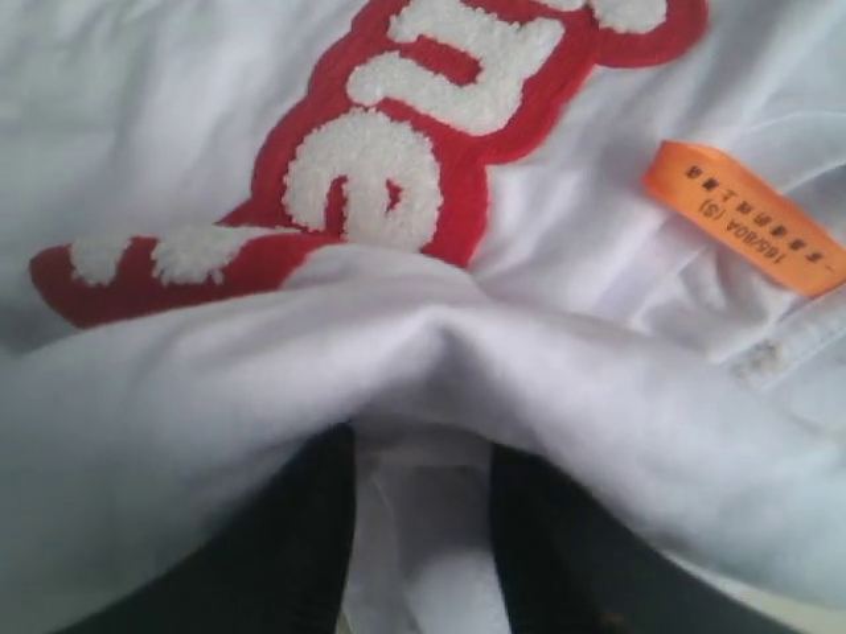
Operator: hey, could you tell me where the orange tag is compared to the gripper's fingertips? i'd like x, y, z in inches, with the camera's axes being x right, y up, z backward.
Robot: (2.4, 2.2, -0.9)
